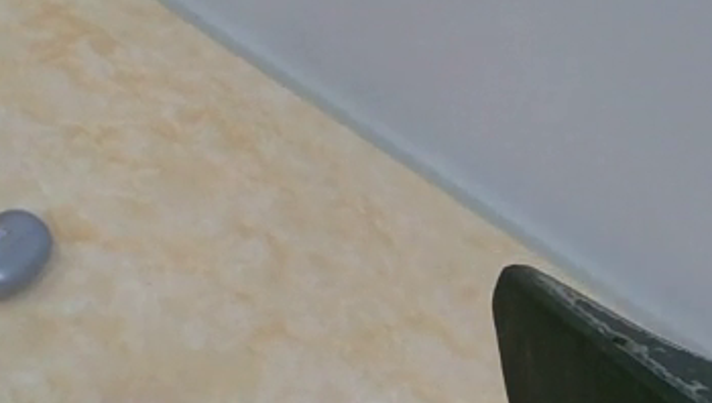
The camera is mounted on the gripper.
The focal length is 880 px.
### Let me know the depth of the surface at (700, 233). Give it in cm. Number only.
71.7

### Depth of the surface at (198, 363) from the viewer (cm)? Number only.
56.8

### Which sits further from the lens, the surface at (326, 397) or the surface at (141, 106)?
surface at (141, 106)

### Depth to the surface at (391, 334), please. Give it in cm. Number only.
64.3

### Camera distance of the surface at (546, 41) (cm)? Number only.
67.7

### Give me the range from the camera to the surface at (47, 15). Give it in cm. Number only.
70.9

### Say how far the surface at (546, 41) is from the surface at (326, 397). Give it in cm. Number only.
31.0

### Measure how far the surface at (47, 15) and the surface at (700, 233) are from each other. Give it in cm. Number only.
55.4

